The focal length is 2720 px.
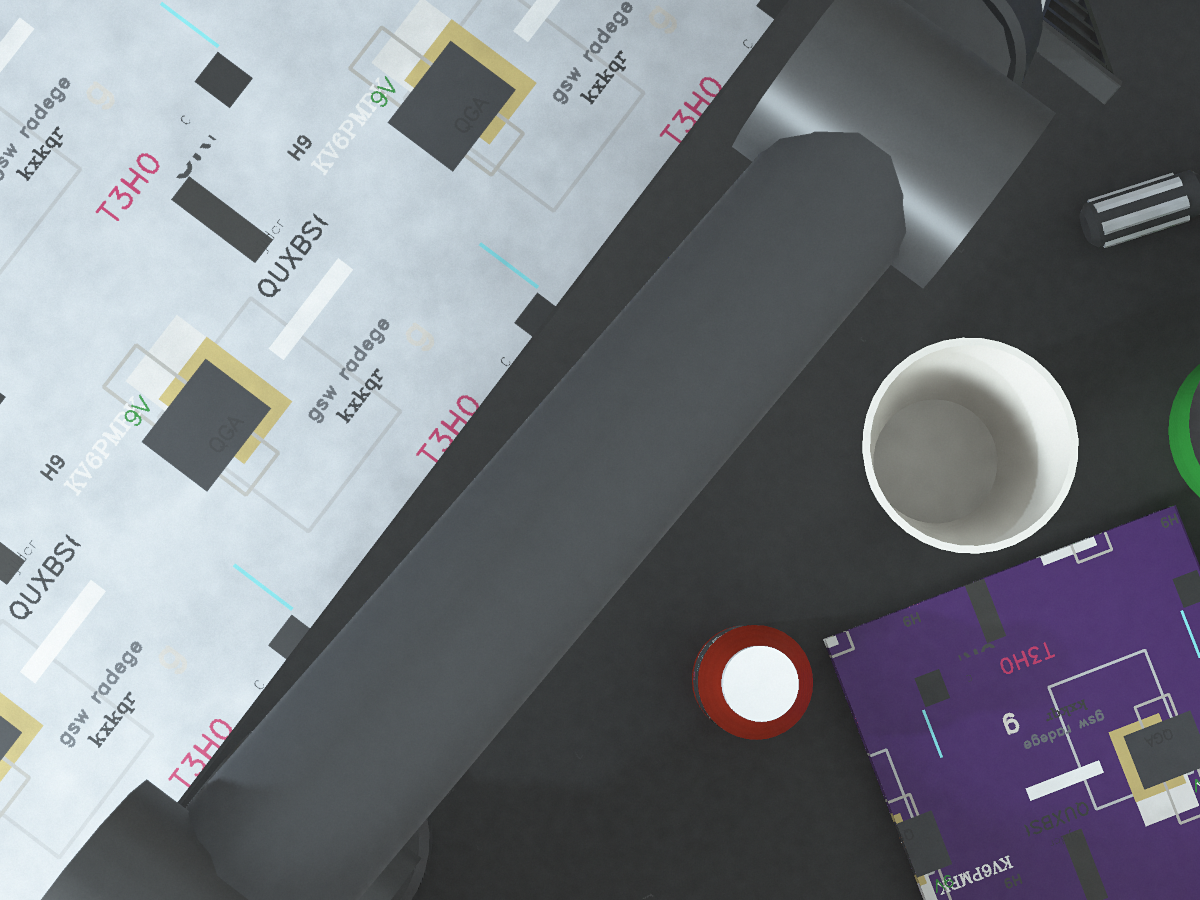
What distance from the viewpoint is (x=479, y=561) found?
78.6 centimetres

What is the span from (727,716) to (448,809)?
145 millimetres

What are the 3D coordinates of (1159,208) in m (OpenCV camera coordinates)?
(0.240, -0.104, 1.168)

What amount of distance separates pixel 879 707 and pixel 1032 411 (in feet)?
0.483

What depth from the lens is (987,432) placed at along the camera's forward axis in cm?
117.9

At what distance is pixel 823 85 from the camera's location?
2.767 ft

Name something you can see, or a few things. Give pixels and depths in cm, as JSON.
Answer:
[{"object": "bottle", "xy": [752, 681], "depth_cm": 107.9}]

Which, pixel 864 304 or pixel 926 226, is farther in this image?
pixel 864 304

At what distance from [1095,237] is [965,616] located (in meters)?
0.173

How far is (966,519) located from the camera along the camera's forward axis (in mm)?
1166

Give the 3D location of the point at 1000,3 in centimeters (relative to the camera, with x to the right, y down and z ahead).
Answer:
(13.6, -15.1, 92.2)

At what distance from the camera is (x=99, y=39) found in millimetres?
1845

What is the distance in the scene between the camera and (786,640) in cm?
110.5

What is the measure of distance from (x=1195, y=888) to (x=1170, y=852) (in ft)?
0.061

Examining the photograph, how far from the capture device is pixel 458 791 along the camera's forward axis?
1.171 metres

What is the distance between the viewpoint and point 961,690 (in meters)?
1.164

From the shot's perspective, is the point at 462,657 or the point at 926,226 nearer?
the point at 462,657

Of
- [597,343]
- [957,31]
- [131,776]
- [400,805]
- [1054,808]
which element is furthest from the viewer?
[131,776]
